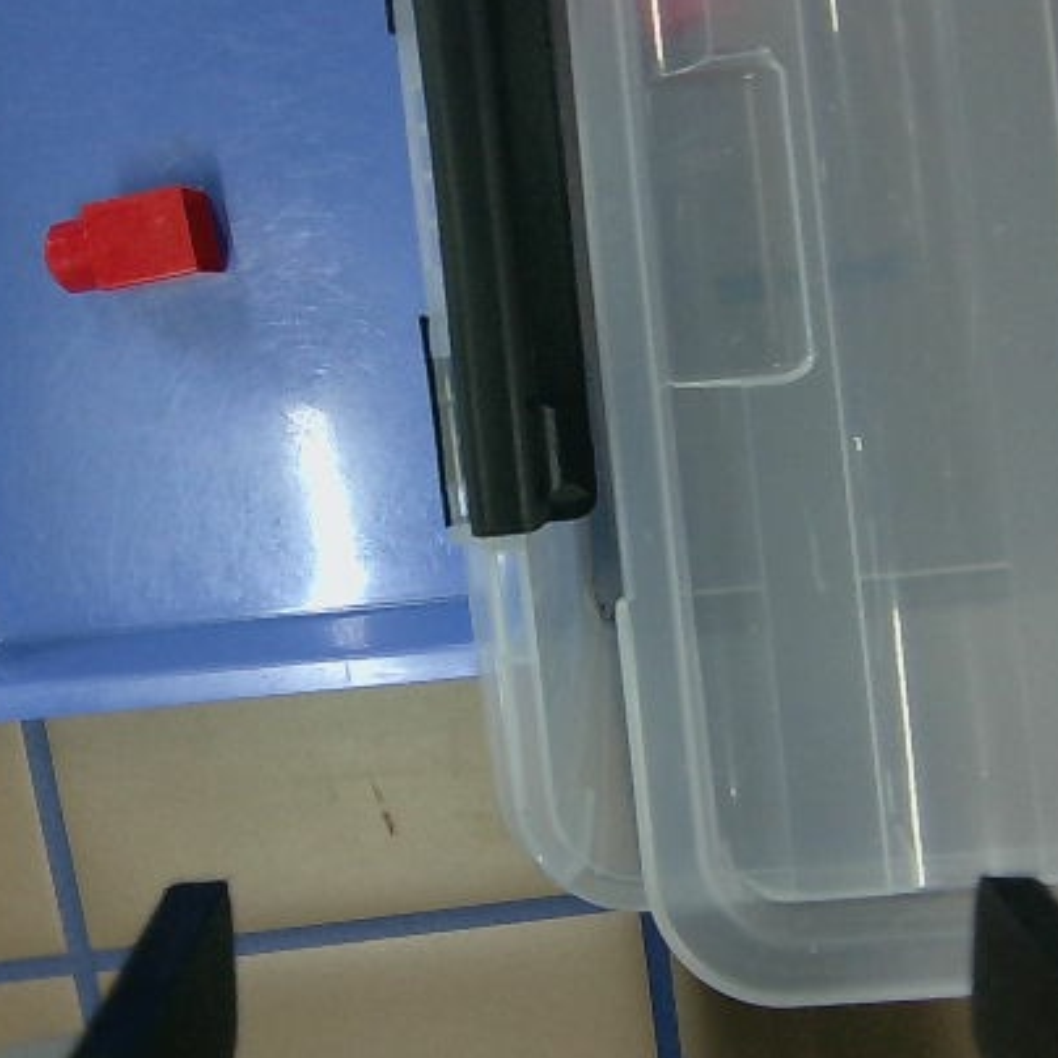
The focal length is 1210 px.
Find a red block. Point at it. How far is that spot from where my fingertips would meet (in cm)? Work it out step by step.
Where the fingertips would meet: at (610, 890), depth ≈ 16.0 cm
Red block: at (158, 234), depth ≈ 43.4 cm
Ahead = object depth − fingertip depth = 43.4 − 16.0 = 27.4 cm
Right of the fingertips ≈ -14.2 cm
Down from the fingertips ≈ -13.5 cm
Straight-line distance = √(ahead² + right² + down²) = √(27.4² + (-14.2)² + (-13.5)²) = 33.7 cm
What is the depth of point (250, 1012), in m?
0.509
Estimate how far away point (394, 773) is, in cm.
49.0
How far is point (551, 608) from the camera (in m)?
0.304
